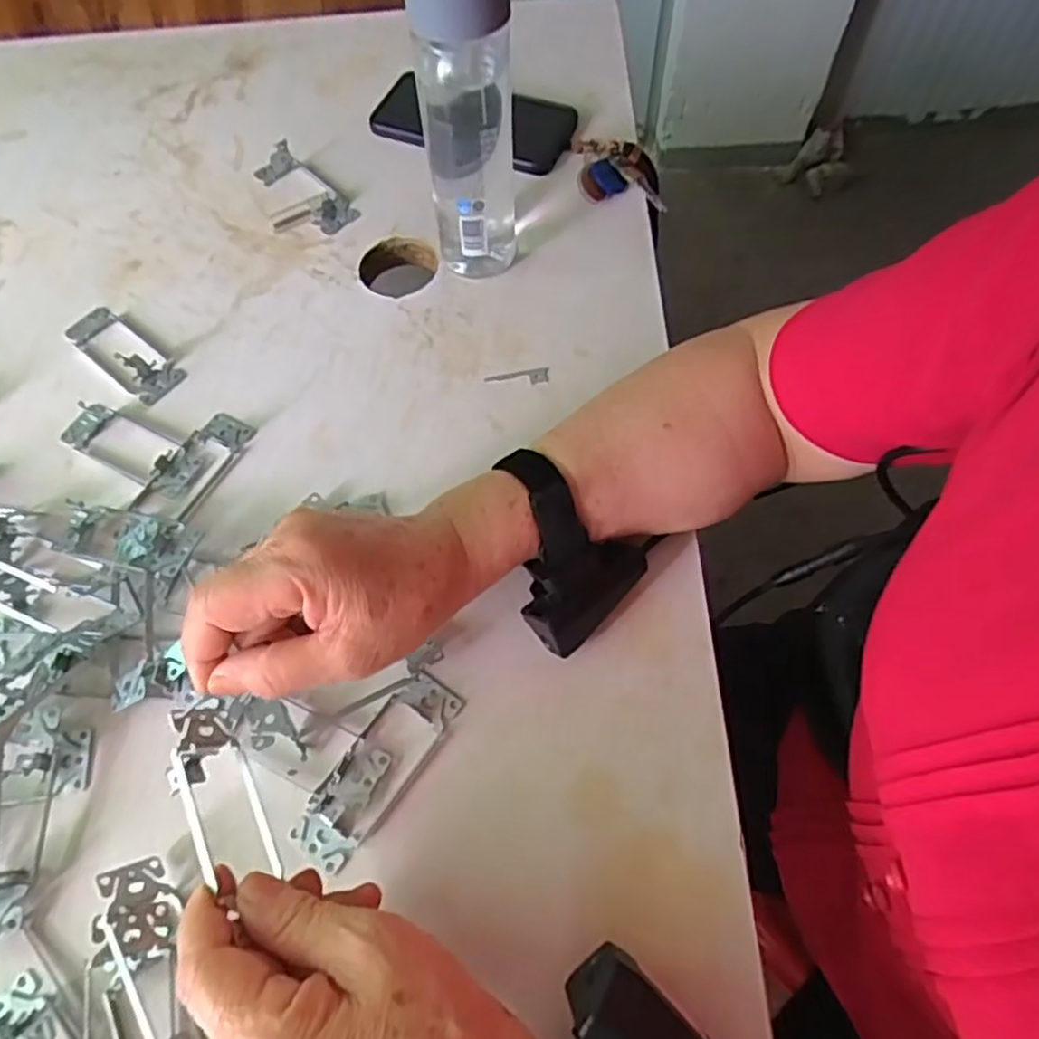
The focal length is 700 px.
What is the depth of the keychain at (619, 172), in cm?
55.3
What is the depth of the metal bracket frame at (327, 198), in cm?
56.8
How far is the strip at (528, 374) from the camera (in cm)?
47.9
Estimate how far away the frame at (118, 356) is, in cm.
50.6
